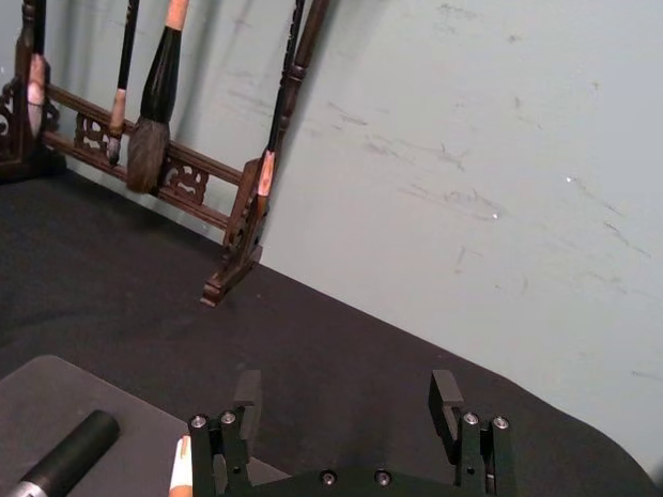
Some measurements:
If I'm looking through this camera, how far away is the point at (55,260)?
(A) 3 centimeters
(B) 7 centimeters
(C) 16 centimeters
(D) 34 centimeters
D
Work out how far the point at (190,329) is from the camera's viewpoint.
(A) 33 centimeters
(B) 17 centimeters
A
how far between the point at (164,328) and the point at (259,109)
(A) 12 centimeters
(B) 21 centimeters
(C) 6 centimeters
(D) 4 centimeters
B
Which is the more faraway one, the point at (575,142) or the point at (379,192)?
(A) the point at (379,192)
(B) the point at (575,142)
A
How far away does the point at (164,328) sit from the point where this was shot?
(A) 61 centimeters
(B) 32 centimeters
B
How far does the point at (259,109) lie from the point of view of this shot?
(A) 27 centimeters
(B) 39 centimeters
B
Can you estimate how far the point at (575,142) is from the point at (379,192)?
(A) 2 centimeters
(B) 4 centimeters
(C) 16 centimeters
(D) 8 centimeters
C
